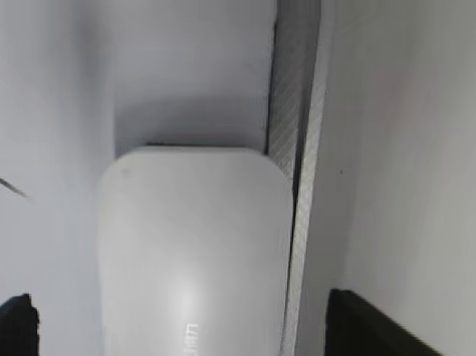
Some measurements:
Gripper-to-frame strip at (x=299, y=201) alignment offset, please. Roughly is fine. I'd say 5 centimetres to the right and 1 centimetre up.
